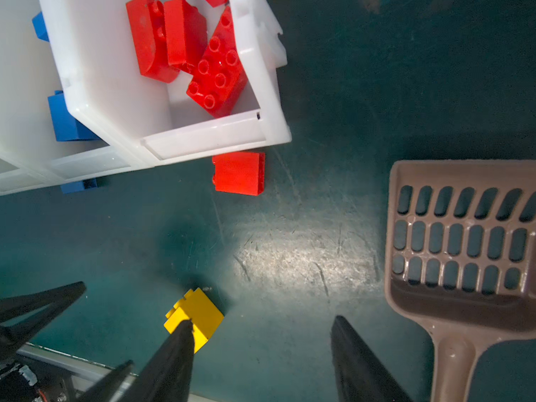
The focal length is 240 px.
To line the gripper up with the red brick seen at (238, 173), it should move 1.2 centimeters left and 1.6 centimeters up.
